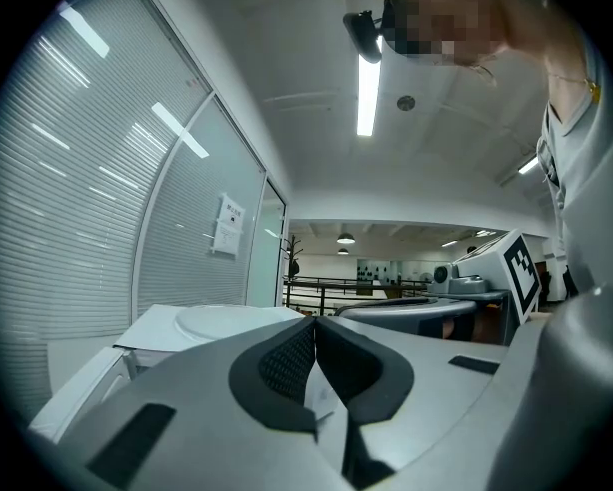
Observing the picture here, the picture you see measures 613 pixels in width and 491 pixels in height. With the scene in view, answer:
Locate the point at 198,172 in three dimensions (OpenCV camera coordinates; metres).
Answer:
(-0.729, -0.487, 0.837)

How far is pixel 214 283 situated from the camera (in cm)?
104.6

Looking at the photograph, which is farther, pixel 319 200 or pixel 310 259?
pixel 310 259

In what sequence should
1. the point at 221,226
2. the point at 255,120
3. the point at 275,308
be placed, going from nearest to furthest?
the point at 275,308 → the point at 221,226 → the point at 255,120

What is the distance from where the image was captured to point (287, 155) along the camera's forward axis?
2362 millimetres

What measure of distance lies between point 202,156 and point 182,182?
26.1 cm

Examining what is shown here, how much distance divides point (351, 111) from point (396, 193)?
1.538 meters

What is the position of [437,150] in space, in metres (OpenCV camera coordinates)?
(2.500, -1.827, 2.023)

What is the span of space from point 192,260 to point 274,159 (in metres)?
1.708

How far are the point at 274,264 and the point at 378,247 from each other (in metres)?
3.283

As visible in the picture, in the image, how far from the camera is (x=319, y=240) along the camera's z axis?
4389mm

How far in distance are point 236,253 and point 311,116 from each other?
2.244 meters

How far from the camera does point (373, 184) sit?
2.454m

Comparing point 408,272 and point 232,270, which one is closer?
point 232,270

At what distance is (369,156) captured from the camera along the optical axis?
2584 millimetres

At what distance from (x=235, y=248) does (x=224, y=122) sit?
1.101m

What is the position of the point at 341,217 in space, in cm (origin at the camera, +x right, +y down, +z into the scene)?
(58.0, -46.7, 244.0)

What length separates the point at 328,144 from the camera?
2.403 meters

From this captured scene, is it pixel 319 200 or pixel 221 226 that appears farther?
pixel 319 200

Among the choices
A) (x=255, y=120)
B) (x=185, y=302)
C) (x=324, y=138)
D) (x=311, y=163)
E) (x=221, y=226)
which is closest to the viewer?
(x=185, y=302)

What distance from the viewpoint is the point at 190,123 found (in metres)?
0.668

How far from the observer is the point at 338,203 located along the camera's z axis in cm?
250.8

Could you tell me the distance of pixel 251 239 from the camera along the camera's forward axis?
154.3cm
